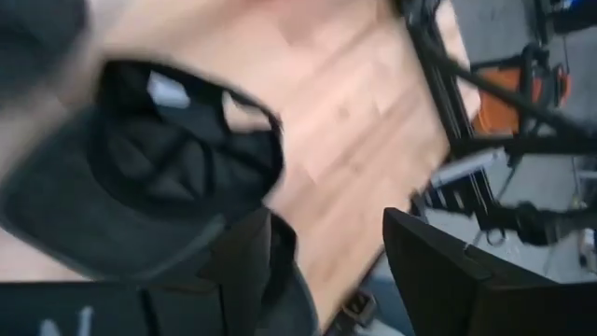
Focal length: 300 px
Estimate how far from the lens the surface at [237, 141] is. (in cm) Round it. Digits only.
36

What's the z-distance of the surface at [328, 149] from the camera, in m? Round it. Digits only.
0.48

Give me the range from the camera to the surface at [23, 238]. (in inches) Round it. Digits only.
11

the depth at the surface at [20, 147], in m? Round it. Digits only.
0.27

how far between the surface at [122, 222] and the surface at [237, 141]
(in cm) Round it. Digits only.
15

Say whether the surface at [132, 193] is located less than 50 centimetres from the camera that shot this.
yes

